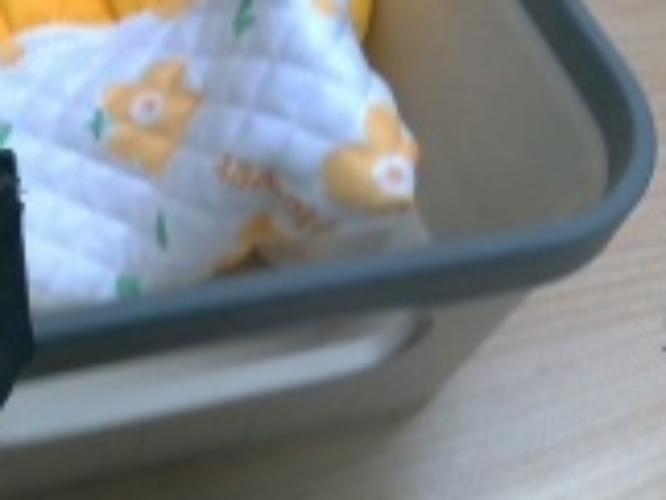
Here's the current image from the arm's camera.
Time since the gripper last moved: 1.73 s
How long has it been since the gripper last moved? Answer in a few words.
1.73 seconds
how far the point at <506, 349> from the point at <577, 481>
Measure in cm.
3.7 centimeters
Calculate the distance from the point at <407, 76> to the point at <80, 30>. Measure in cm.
9.3 centimeters
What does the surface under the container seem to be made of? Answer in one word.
Wood
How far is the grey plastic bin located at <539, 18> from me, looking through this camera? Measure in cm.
20.2 centimeters
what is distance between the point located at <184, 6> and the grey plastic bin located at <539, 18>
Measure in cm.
8.9 centimeters
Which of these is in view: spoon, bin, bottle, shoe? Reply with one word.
Bin
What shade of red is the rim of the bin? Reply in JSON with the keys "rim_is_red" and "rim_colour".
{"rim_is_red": false, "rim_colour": "dark grey"}
